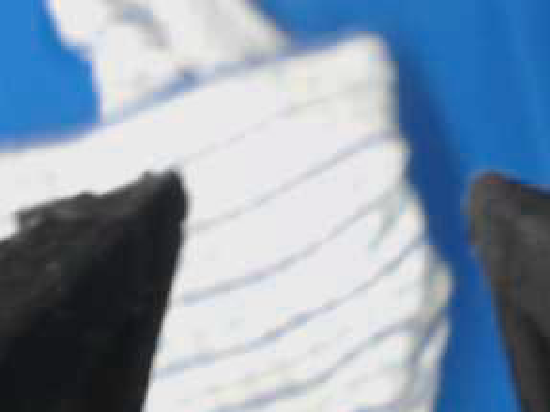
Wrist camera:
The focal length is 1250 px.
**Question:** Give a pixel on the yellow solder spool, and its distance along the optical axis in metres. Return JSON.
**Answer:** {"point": null, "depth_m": null}

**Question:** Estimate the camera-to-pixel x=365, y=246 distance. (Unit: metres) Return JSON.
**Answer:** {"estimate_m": 0.447}

